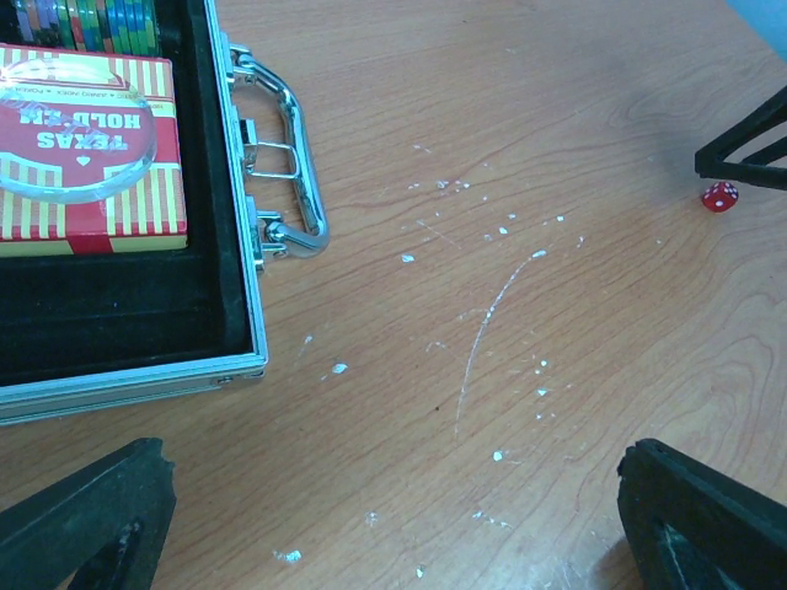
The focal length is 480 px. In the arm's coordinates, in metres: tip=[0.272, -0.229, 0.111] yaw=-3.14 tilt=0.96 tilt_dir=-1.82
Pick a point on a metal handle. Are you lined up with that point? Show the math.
Metal handle: pixel (304, 245)
Spot straight below the gripper: (307, 508)
Error right in the picture ≈ -0.013 m
Error up in the picture ≈ 0.100 m
Picture right, in the arm's axes = (cos(yaw), sin(yaw)) = (cos(-3.14), sin(-3.14)) = (-1.000, -0.002)
Picture up, in the arm's axes = (-sin(yaw), cos(yaw)) = (0.002, -1.000)
Move = error right × picture right + error up × picture up = -0.013 × (-1.000, -0.002) + 0.100 × (0.002, -1.000) = (0.013, -0.100) m
New position = tip + move = (0.272, -0.229) + (0.013, -0.100) = (0.285, -0.329) m
Length of the move = √(0.013² + (-0.100)²) = 0.101 m
Lined up (within 0.02 m)? 0.101 ≥ 0.02, so no
